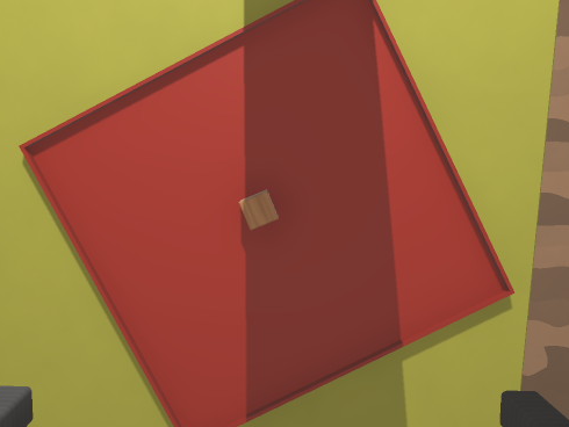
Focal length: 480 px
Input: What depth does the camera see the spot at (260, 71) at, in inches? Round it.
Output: 16
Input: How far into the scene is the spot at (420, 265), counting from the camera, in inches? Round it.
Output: 17
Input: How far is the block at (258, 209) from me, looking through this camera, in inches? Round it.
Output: 15
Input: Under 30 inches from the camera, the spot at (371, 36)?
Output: Yep
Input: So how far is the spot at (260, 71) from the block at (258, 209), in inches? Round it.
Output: 5
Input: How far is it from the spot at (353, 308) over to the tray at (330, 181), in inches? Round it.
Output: 4
